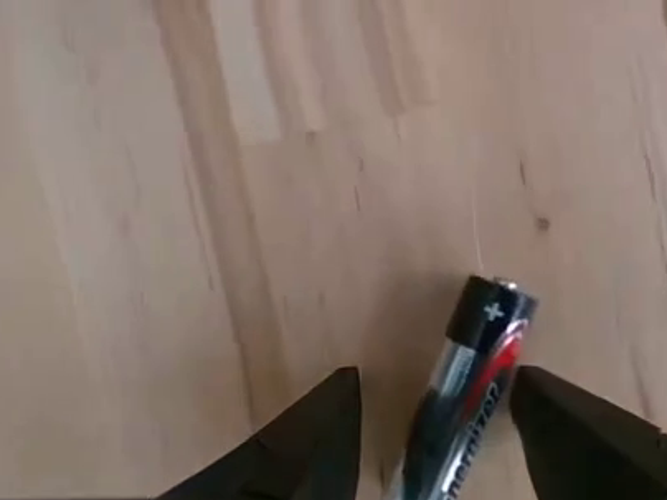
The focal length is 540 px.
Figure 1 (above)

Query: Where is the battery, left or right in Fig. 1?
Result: right
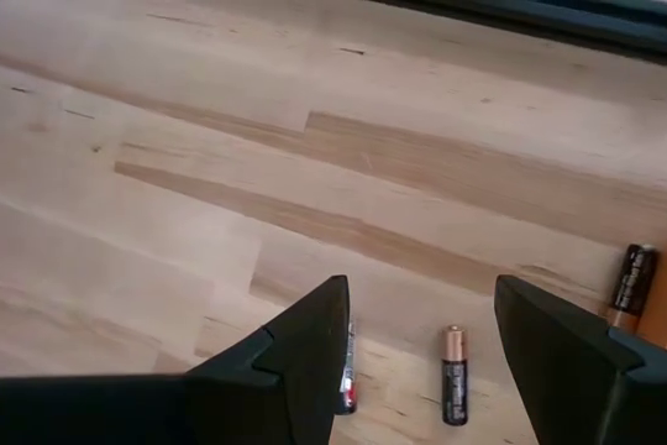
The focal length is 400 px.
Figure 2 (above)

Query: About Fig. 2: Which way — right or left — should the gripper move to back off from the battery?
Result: left
